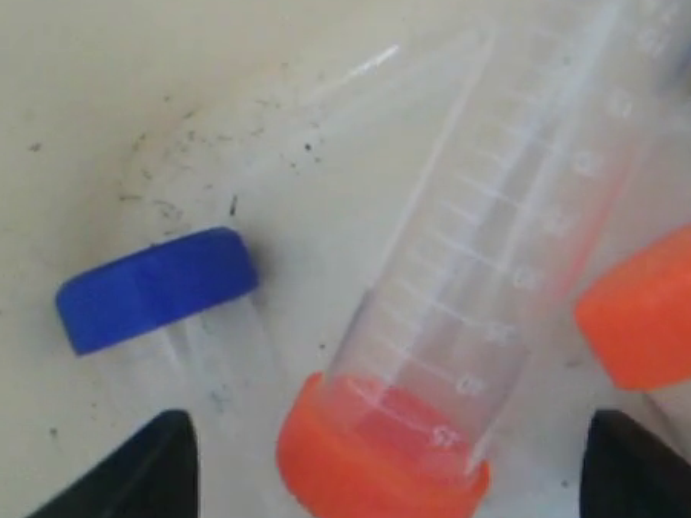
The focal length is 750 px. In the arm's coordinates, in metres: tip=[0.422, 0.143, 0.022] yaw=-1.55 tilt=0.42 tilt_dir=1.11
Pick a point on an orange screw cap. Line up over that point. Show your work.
Orange screw cap: at (383, 481)
Spot straight below the gripper: (395, 464)
Error right in the image ~ 0.002 m
Error up in the image ~ 0.001 m
Image right, in the arm's axes = (cos(yaw), sin(yaw)) = (cos(-1.55), sin(-1.55)) = (0.021, -1.000)
Image up, in the arm's axes = (-sin(yaw), cos(yaw)) = (1.000, 0.021)
Move = error right * image right + error up * image up = 0.002 * (0.021, -1.000) + 0.001 * (1.000, 0.021) = (0.001, -0.002) m
New position = tip + move = (0.422, 0.143) + (0.001, -0.002) = (0.423, 0.141) m
Length of the move = sqrt(0.001**2 + (-0.002)**2) = 0.002 m
Lined up to begin with (within 0.02 m)? 0.002 < 0.02, so yes
